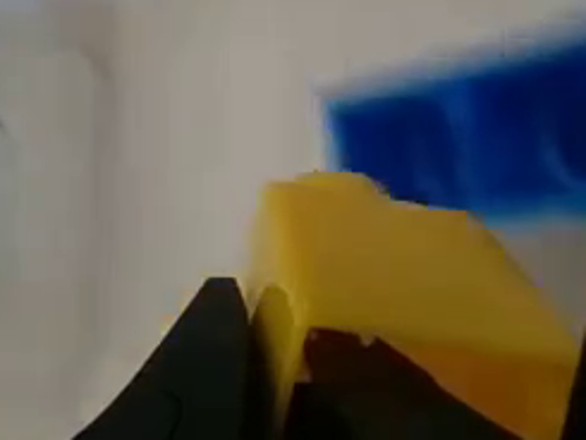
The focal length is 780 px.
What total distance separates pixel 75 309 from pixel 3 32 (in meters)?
0.12

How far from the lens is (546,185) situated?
19.5 cm

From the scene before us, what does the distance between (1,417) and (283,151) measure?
0.16 metres

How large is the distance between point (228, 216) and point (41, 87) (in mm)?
100

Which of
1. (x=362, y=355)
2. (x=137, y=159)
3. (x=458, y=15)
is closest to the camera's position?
(x=362, y=355)

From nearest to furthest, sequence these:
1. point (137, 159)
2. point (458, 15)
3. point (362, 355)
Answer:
point (362, 355) < point (458, 15) < point (137, 159)

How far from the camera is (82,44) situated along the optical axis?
0.30 metres

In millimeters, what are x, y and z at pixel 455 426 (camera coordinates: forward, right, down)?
(69, 13, 17)

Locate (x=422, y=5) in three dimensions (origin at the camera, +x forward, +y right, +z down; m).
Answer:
(0.264, 0.042, -0.071)

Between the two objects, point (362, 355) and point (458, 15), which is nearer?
point (362, 355)

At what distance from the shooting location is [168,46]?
0.29 m

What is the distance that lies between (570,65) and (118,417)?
0.531ft

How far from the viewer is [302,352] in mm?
84

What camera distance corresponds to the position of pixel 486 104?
0.654 ft

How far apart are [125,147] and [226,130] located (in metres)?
0.04

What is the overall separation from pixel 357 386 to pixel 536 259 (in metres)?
0.19

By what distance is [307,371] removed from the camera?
0.08 m

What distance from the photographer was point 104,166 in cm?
30.1

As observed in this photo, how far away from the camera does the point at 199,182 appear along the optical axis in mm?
288

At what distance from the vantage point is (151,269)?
29.3 cm

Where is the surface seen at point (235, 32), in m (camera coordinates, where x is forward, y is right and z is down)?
(0.284, -0.022, -0.069)
